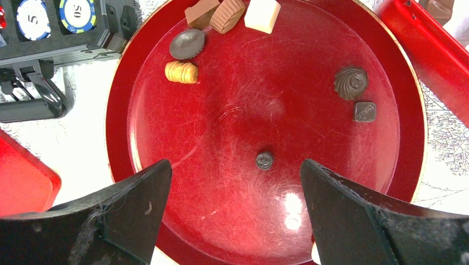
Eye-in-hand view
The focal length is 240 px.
Relative to the gripper's fingertips, the more distant of the round plate located at 262,105 and the cream cube located at 262,11 is the cream cube.
The translation of the chocolate located at 230,10 that puts it where the round plate located at 262,105 is, in camera coordinates, is 0.032 m right, 0.082 m down and 0.025 m forward.
